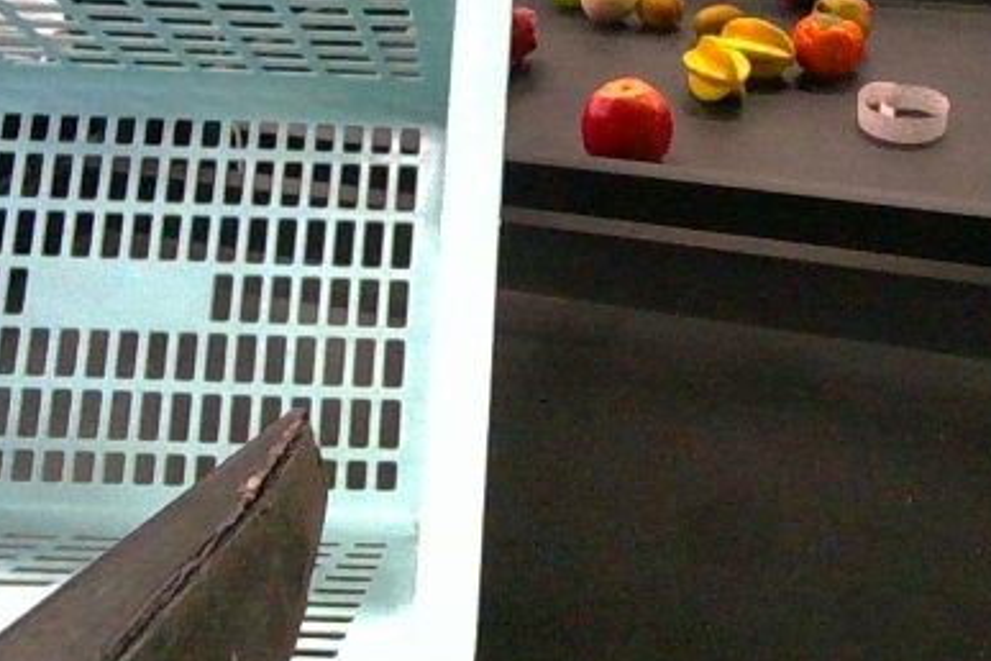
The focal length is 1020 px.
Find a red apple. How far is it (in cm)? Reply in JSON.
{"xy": [626, 124], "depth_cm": 103.5}
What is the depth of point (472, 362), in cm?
26.0
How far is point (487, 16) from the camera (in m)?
0.277
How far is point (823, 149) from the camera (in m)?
1.090
